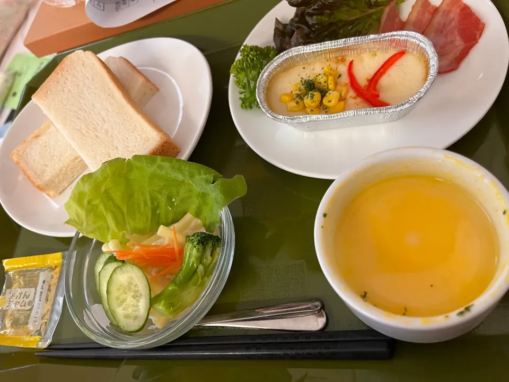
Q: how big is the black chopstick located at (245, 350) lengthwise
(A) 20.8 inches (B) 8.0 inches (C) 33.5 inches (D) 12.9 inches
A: (B)
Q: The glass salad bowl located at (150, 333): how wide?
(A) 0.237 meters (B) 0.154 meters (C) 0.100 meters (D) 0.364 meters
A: (C)
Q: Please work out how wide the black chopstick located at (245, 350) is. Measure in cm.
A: 0.8 centimeters.
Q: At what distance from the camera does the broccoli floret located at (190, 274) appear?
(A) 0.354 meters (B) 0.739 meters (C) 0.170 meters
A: (A)
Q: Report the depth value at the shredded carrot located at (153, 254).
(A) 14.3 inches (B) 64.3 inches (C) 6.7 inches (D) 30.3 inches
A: (A)
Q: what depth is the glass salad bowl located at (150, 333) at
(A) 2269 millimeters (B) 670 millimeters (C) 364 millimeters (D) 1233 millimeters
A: (C)
